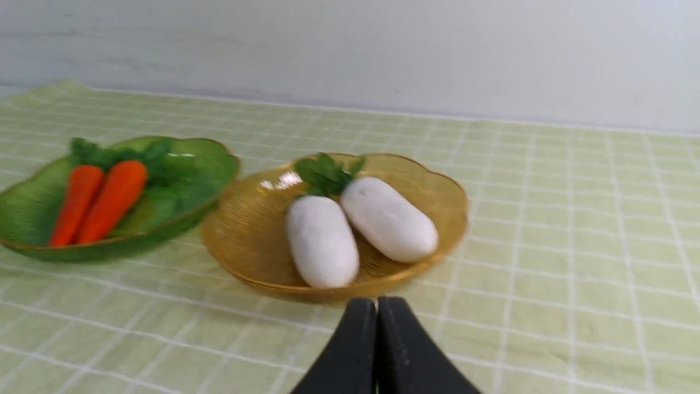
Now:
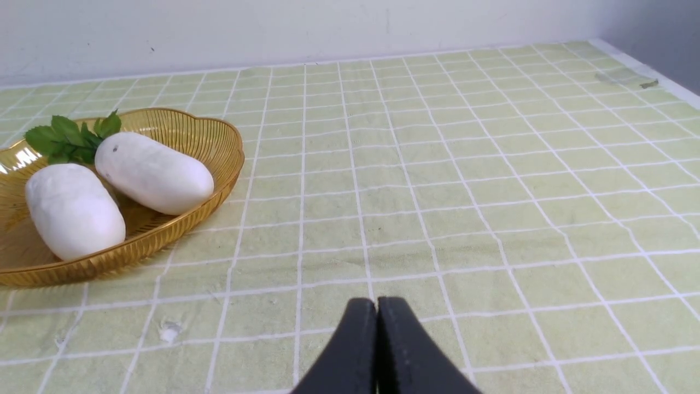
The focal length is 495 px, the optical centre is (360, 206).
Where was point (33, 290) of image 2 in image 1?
[281, 298]
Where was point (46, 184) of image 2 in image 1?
[308, 215]
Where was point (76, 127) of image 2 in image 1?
[334, 164]
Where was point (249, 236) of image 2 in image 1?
[458, 298]
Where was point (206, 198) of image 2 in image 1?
[429, 256]
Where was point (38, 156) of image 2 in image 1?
[298, 181]
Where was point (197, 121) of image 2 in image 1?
[429, 174]
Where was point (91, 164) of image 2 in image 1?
[338, 198]
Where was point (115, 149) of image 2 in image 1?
[362, 192]
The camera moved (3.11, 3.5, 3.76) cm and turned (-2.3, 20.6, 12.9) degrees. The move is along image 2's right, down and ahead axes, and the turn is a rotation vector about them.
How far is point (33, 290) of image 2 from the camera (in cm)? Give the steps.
In image 1: (281, 298)
Lens distortion: small
Corrected for the turn = (281, 298) rotated by (2.3, -20.6, -12.9) degrees = (106, 327)
Parallax in x = 106 - 33 = 73 px
Pixels from centre = 106 - 360 = -254 px
Depth = (focal length * move right - pixels from centre * move ahead) / parallax = (495 * 3.11 - (-254) * 3.76) / 73 = (1539.45 - (-955.04)) / 73 = 2494.49 / 73 = 34.2 cm
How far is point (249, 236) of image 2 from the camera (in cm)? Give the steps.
In image 1: (458, 298)
Lens distortion: small
Corrected for the turn = (458, 298) rotated by (2.3, -20.6, -12.9) degrees = (295, 273)
Parallax in x = 295 - 249 = 46 px
Pixels from centre = 295 - 360 = -65 px
Depth = (focal length * move right - pixels from centre * move ahead) / parallax = (495 * 3.11 - (-65) * 3.76) / 46 = (1539.45 - (-244.4)) / 46 = 1783.85 / 46 = 38.8 cm
